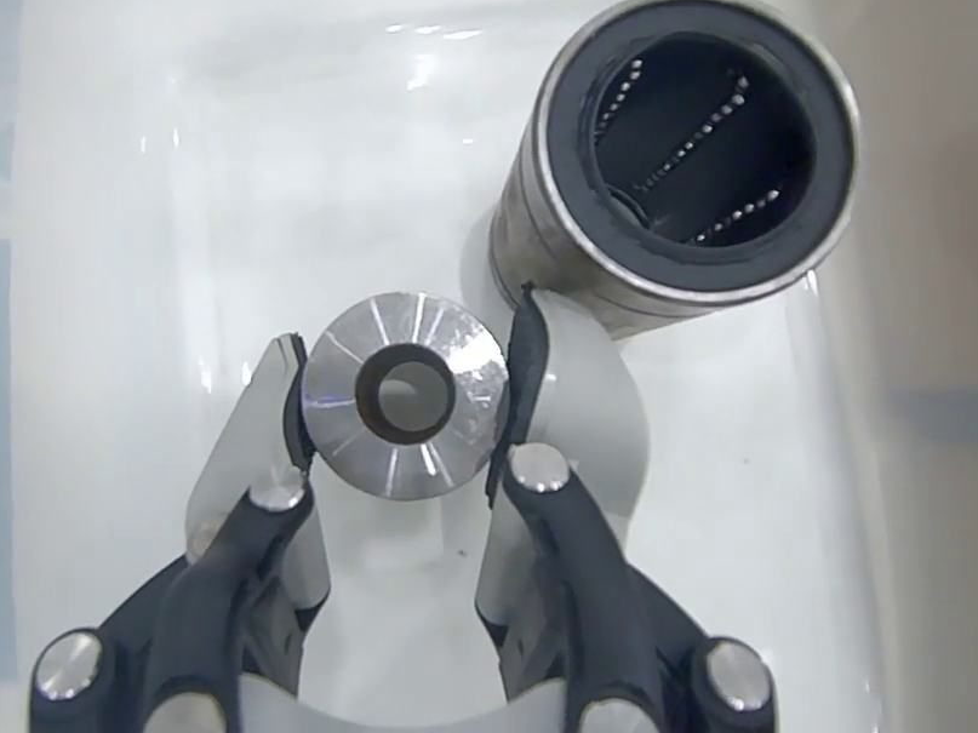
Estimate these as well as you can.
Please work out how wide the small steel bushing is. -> about 3.7 cm
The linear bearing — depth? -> about 12.0 cm
